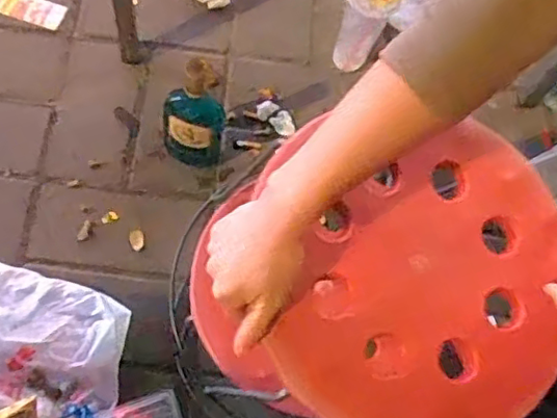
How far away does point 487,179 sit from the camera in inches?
21.71

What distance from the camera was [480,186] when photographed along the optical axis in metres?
0.55

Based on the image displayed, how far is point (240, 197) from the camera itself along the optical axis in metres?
0.69

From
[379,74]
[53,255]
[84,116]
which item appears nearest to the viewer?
[379,74]

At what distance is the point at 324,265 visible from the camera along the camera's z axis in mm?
503

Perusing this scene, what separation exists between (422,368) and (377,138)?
0.20 meters

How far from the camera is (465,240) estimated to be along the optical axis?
0.54 m

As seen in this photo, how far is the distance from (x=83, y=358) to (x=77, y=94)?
1.371 feet

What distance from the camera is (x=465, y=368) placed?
0.51m

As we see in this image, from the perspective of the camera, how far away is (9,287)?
817 mm

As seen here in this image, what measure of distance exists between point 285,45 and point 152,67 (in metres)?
0.22

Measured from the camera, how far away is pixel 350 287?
1.664 feet

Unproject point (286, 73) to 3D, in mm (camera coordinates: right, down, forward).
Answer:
(8, -212, 1022)

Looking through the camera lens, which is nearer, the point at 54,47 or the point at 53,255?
the point at 53,255

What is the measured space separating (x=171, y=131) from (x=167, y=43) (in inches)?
7.99

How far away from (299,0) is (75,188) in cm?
48.3

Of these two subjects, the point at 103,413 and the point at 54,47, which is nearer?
the point at 103,413

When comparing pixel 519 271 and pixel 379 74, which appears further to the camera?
pixel 519 271

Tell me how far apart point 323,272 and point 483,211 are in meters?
0.15

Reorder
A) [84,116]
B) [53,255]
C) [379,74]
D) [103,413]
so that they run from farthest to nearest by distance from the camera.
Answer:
[84,116], [53,255], [103,413], [379,74]

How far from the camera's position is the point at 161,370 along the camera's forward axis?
2.718 ft

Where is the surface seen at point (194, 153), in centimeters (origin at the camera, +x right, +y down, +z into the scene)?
(-12.6, -8.1, 93.5)

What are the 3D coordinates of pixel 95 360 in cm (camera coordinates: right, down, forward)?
(-23.4, 19.3, 77.9)
